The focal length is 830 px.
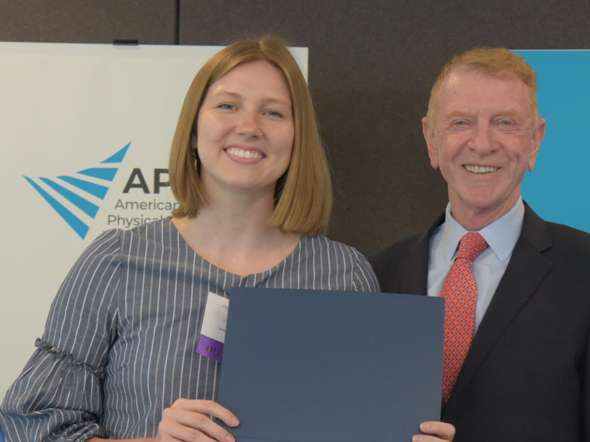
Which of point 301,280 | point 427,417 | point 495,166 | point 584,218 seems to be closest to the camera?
point 427,417

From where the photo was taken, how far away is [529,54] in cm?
372

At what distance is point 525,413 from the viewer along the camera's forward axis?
5.75 ft

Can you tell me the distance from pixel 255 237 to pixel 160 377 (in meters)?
0.37

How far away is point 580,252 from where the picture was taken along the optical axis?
6.26ft

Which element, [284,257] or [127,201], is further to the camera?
[127,201]

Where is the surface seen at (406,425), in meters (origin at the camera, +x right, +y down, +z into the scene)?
(0.20, 0.36, 1.43)

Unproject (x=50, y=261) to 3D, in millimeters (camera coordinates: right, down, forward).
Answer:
(-1081, 180, 3670)

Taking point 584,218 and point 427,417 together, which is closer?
point 427,417

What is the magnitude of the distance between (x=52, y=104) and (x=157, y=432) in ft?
8.31

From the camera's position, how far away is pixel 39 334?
359 cm

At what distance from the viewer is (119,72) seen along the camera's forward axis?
3.77 m

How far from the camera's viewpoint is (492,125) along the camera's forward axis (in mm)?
2064

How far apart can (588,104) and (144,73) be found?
6.45 ft

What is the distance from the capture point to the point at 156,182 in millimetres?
3708

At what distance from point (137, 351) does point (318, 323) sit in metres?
0.37

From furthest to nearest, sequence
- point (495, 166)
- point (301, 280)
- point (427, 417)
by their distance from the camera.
1. point (495, 166)
2. point (301, 280)
3. point (427, 417)

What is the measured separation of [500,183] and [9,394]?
1210 millimetres

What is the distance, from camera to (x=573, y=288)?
1.85 meters

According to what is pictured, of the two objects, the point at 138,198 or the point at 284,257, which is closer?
the point at 284,257

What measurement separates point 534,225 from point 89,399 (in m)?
1.10

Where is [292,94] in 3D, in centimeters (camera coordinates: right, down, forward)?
(0, -27, 181)

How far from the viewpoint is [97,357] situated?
5.32ft
